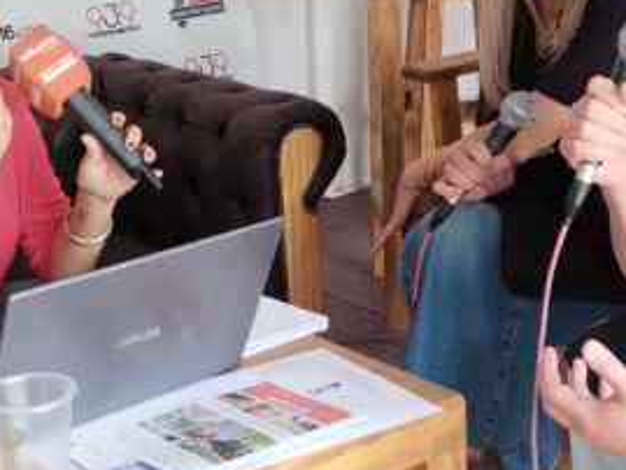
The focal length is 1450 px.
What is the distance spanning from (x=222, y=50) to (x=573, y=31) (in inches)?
84.1

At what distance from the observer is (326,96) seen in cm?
457

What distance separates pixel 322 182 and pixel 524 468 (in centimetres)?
69

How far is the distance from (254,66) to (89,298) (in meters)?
2.92

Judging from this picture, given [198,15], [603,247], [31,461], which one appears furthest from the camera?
[198,15]

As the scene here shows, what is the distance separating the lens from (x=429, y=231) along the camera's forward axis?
224cm

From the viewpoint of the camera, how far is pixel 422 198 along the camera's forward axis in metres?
2.49

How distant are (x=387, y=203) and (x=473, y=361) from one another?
1.23m

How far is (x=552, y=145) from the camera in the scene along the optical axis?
220 centimetres

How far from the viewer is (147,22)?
160 inches

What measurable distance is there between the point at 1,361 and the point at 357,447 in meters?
0.38

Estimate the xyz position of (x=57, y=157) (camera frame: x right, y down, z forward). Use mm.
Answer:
(-497, -152, 2836)

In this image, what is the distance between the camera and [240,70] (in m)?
4.27

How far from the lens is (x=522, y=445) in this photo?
7.34ft

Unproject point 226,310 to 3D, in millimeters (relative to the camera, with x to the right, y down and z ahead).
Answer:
(-97, 85, 1647)

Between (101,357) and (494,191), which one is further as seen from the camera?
(494,191)

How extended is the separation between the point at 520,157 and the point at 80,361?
0.94 m

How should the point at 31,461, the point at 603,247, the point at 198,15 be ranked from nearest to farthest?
the point at 31,461 → the point at 603,247 → the point at 198,15

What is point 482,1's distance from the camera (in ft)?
7.77

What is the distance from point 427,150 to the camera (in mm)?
2962

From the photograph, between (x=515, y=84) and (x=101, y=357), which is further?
(x=515, y=84)

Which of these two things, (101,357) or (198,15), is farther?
(198,15)

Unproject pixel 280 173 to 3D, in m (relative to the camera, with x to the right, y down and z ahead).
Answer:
(-0.06, -0.11, 2.55)
